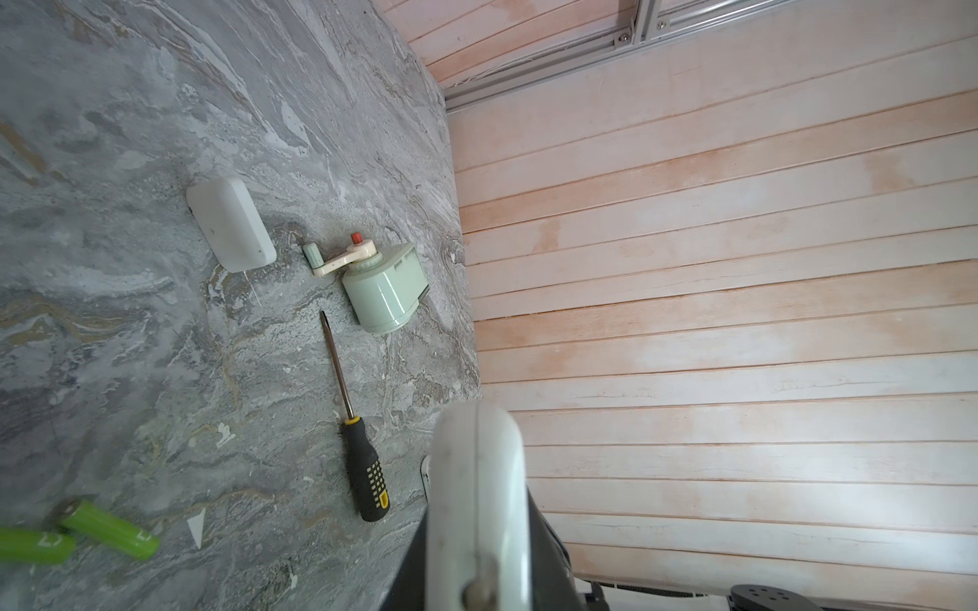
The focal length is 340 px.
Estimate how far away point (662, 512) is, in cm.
70.7
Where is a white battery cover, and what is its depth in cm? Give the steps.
Position in the image: (229, 224)
Endpoints: (205, 237), (257, 211)
Apparent size = √((257 - 205)² + (237 - 211)²) = 58 px
Real size ≈ 3.9 cm
Distance = focal length × real size / apparent size = 340 × 3.9 / 58 = 22.9 cm
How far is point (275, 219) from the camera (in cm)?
27.4
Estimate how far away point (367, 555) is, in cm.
33.9
